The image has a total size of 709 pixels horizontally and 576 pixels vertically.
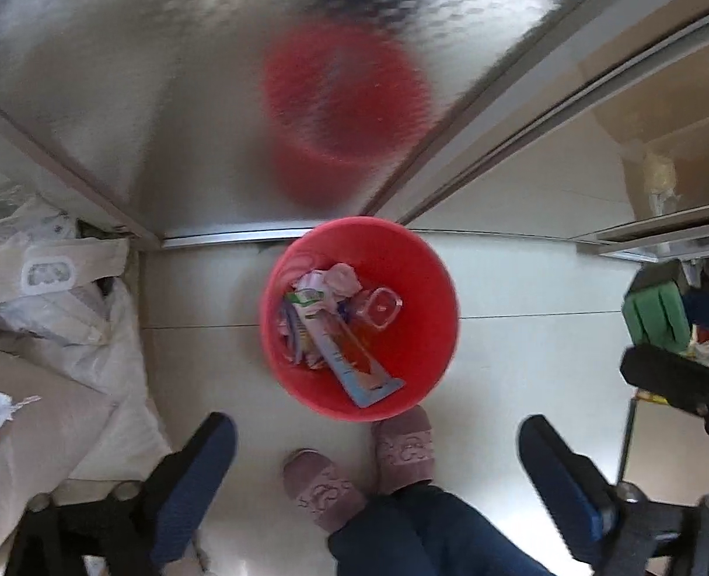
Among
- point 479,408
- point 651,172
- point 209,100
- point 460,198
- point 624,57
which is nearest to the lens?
point 624,57

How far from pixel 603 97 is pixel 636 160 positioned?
156 mm

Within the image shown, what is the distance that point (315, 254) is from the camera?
46.8 cm

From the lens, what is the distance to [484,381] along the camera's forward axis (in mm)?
689

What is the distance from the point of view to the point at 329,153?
1.019 feet

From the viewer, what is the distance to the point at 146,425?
40.6 cm

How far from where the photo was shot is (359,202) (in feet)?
1.52

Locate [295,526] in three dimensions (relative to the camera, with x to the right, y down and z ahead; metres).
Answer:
(-0.123, 0.462, 0.580)

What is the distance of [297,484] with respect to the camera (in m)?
0.53

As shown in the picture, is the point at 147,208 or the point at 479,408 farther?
the point at 479,408

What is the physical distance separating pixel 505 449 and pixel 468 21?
0.80 metres

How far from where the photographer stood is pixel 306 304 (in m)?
0.50

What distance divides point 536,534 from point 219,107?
112.6 cm

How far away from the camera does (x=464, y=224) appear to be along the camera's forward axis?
1.983 ft

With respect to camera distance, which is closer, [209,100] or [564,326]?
[209,100]

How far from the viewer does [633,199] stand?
407 millimetres

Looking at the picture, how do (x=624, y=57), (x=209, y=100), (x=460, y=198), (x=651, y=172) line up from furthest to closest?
1. (x=460, y=198)
2. (x=651, y=172)
3. (x=209, y=100)
4. (x=624, y=57)

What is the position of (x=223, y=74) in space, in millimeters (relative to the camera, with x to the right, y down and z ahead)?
(-79, -128, 175)

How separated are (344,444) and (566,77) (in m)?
0.64

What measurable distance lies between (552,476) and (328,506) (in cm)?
53.6

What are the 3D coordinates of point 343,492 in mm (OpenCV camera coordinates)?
(-21, 337, 524)

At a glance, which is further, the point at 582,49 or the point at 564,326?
the point at 564,326

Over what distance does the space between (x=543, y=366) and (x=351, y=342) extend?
50.9 centimetres
